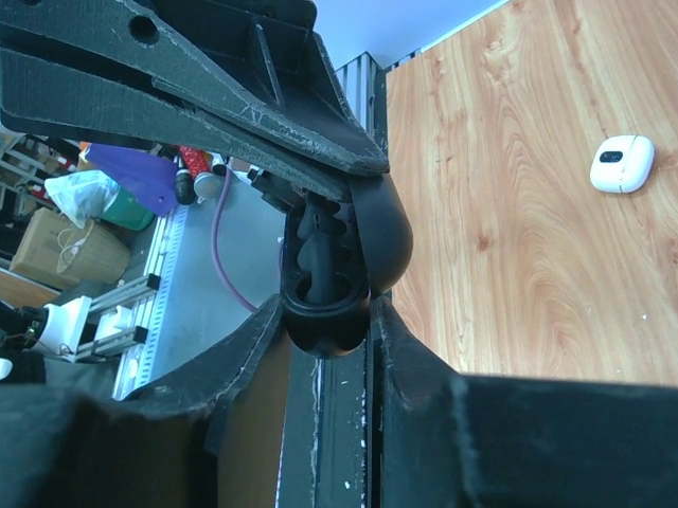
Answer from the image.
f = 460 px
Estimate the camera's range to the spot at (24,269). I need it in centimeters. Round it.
332
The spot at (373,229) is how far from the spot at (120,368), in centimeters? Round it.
90
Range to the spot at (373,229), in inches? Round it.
4
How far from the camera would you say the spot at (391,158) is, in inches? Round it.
25
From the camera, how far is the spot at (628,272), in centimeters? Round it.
38
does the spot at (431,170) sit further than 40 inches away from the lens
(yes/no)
no
